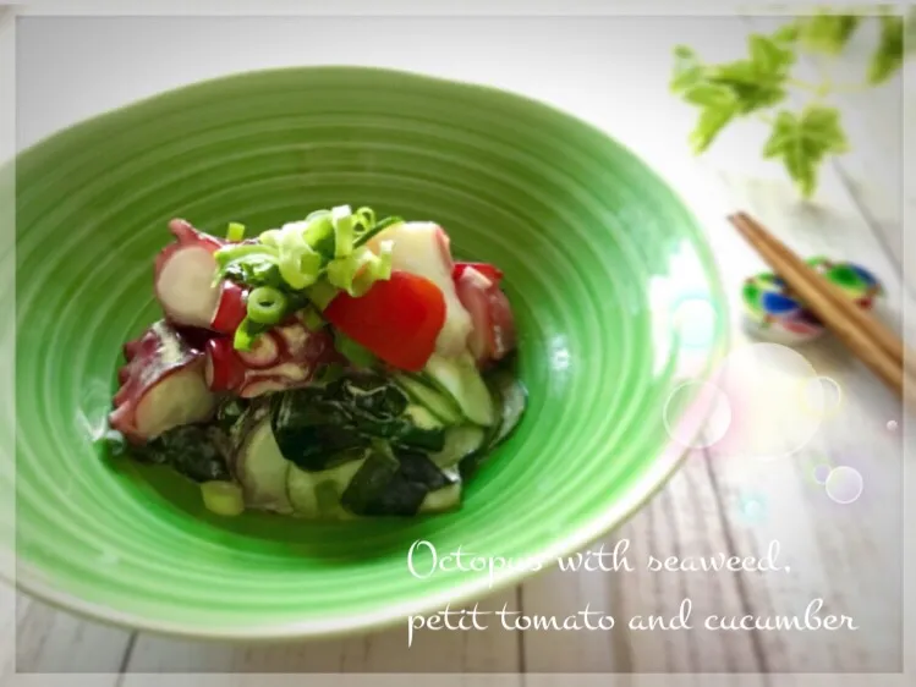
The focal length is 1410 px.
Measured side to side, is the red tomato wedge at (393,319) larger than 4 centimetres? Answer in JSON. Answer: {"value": false}
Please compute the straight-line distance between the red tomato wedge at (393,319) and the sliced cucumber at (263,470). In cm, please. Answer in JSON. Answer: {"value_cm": 5.5}
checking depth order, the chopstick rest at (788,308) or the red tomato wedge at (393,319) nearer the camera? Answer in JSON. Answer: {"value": "red tomato wedge"}
